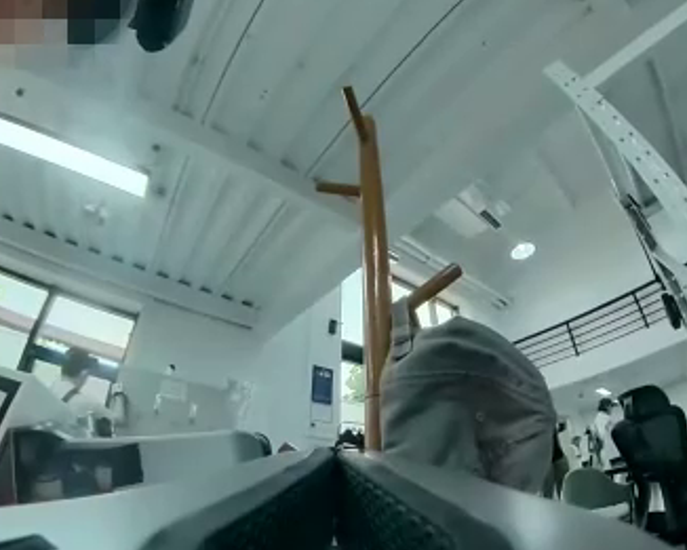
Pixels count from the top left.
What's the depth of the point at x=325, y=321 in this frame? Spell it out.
Thirteen feet

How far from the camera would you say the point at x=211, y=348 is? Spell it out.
Ten feet

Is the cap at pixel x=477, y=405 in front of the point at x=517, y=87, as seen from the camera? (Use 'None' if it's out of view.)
Yes

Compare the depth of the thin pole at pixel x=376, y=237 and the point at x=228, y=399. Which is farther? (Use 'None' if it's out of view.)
The point at x=228, y=399

